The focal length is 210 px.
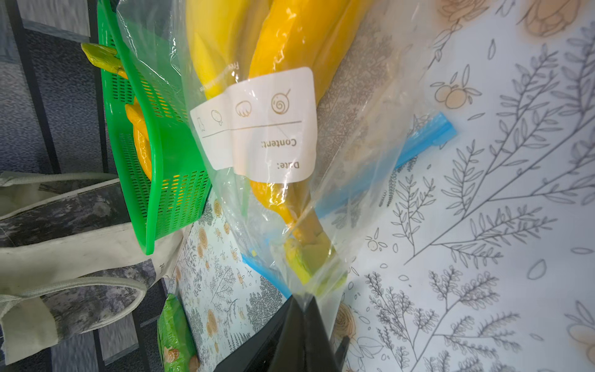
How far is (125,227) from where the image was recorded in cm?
40.3

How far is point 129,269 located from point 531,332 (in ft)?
1.925

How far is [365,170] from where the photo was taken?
0.522 feet

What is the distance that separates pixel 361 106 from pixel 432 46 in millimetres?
52

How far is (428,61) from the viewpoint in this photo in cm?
12.6

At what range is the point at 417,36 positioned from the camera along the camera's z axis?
12.8 centimetres

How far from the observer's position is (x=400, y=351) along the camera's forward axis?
0.161 metres

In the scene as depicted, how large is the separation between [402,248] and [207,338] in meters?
0.526

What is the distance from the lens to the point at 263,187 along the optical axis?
12.7 centimetres

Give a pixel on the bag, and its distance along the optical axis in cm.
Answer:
(354, 154), 16.4 cm

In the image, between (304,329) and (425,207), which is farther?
(425,207)

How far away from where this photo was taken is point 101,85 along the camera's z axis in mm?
474

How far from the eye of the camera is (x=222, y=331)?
41.1 cm

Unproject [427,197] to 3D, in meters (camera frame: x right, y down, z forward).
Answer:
(0.083, 0.006, 0.135)

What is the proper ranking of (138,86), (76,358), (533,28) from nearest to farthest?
(533,28) → (138,86) → (76,358)

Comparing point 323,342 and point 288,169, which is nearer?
point 323,342

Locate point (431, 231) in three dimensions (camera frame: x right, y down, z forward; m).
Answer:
(0.086, 0.027, 0.136)

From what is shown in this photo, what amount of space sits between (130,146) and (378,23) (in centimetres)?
55.9
